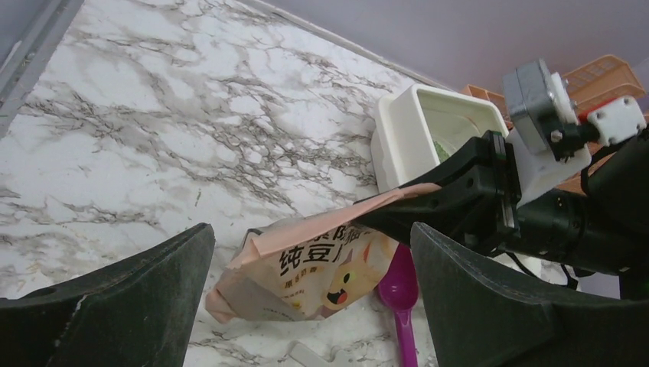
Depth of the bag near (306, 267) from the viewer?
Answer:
~32.1 cm.
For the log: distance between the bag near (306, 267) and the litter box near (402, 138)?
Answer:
~32.0 cm.
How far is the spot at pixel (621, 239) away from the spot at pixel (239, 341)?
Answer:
~39.2 cm.
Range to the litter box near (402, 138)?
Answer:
~55.6 cm.
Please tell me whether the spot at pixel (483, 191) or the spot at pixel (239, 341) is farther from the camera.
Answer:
The spot at pixel (239, 341).
